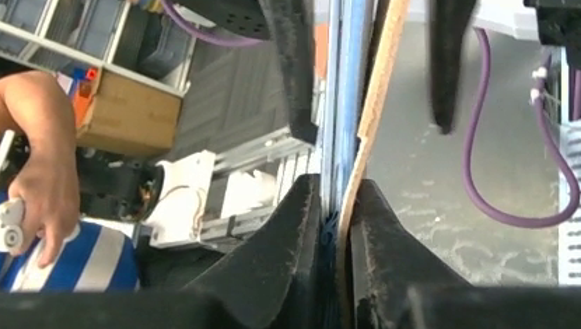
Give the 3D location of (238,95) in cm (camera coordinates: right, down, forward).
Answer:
(-25.9, -35.6, 313.9)

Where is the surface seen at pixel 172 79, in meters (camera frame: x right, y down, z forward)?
(-0.739, -0.549, 3.911)

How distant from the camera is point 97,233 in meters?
1.073

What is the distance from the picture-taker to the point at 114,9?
3754mm

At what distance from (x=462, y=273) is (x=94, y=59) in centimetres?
340.2

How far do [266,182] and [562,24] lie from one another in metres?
0.577

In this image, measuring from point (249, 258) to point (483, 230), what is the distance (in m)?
0.490

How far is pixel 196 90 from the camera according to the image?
371.1 centimetres

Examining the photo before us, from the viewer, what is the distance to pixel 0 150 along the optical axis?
0.950 meters

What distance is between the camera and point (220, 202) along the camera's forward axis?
3.295 ft

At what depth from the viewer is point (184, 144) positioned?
3.601 metres

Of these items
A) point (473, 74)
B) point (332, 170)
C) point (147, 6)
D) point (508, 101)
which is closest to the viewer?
point (332, 170)

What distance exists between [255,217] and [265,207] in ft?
0.072

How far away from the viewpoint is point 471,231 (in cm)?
55.8

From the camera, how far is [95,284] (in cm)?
102.5

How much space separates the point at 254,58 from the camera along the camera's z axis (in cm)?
313.4

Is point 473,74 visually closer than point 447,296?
No

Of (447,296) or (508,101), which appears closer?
(447,296)

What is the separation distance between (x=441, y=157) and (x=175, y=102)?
130.82 inches

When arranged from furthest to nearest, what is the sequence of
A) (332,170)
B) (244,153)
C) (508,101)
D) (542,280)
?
1. (244,153)
2. (508,101)
3. (542,280)
4. (332,170)

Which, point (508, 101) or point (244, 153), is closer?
point (508, 101)

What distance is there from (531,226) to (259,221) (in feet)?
1.422

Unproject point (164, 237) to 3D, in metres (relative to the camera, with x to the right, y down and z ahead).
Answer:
(-0.203, 0.117, 1.027)
